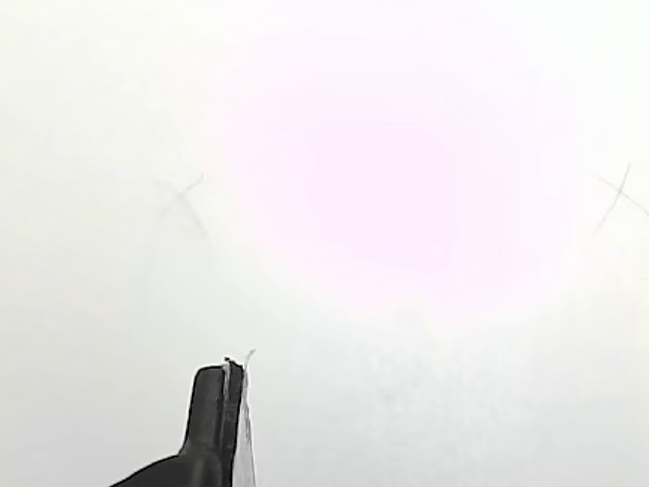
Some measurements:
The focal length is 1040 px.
(1) Does the table at (21, 86) lie beyond 20in of the camera? Format: JSON
Solution: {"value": false}
(2) The table at (21, 86) to the spot at (574, 448), how far? I need it in inches. A rough figure will do. Format: JSON
Solution: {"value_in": 6}
(3) Distance of the spot at (355, 441) relative to the spot at (171, 271)? I need it in inches. A rough figure will do. Format: JSON
Solution: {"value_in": 2}
(4) From the camera, how far is the spot at (78, 397)? I need it in inches. A rough figure will do. Format: JSON
Solution: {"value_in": 9}
(5) depth of the spot at (171, 271)
I need it in inches. A rough figure will do. Format: JSON
Solution: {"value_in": 9}
(6) How far back from the lens is the spot at (273, 150)? I need it in inches. A rough figure will do. Format: JSON
Solution: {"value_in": 10}
